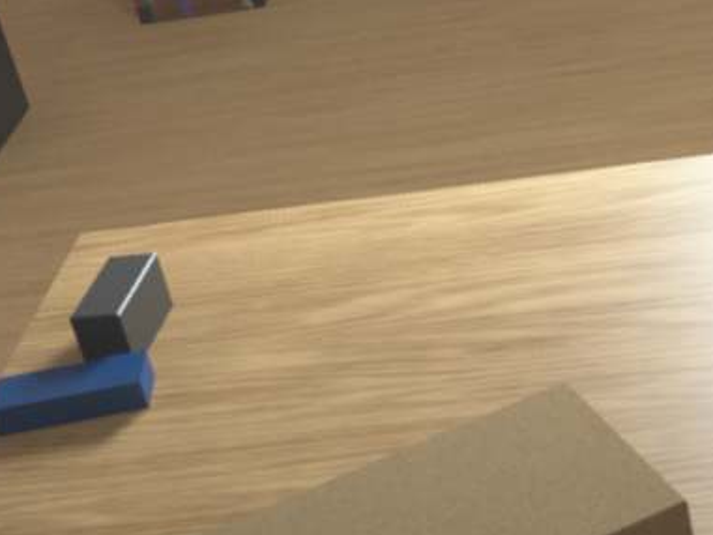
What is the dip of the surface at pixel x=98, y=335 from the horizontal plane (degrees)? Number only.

90

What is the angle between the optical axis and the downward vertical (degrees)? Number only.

62

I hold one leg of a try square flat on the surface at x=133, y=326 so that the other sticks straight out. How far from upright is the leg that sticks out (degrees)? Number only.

89

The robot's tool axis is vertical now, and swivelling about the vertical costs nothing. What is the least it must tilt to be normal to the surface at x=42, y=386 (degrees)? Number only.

0

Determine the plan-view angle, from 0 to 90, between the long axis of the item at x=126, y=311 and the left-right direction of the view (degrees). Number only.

77

